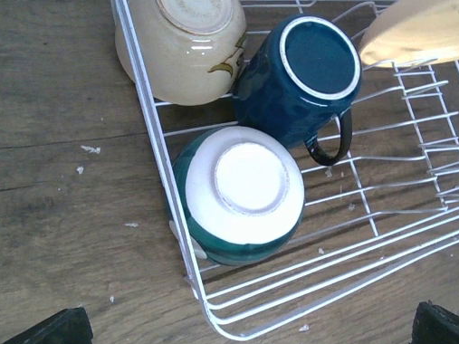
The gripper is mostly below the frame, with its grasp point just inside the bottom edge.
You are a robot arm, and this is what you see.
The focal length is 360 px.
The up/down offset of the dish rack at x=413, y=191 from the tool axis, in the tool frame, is 10 cm down.
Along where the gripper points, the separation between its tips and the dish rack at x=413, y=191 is 31 cm.
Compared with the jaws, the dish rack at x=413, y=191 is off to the right.
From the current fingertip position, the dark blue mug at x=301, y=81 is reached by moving 4 cm to the right, 4 cm up and 20 cm forward.
